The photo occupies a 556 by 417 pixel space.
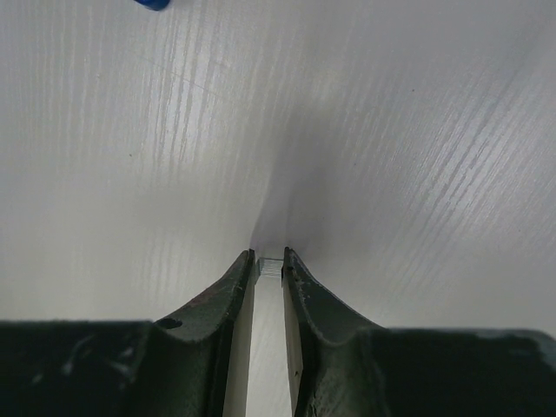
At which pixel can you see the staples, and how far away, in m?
[271,267], 0.153 m

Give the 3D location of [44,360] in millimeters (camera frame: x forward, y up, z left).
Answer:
(31, -14, 22)

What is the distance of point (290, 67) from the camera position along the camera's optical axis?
0.394 ft

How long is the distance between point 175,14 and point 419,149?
100mm

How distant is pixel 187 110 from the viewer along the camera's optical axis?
13.4 cm

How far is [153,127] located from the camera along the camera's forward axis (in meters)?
0.14

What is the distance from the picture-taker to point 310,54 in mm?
117

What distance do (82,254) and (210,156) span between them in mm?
95

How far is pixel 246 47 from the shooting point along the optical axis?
0.12 m

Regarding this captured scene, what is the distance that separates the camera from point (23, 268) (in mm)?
191

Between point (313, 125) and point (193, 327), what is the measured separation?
0.277ft

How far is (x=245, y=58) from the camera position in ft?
0.40

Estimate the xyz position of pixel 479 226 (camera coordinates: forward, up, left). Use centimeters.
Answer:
(12.7, -0.6, -7.5)

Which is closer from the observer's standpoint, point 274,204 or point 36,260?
point 274,204

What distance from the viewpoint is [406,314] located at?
148mm

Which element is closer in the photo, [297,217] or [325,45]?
[325,45]

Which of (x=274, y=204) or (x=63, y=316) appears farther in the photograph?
(x=63, y=316)

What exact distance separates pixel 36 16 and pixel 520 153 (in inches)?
7.39
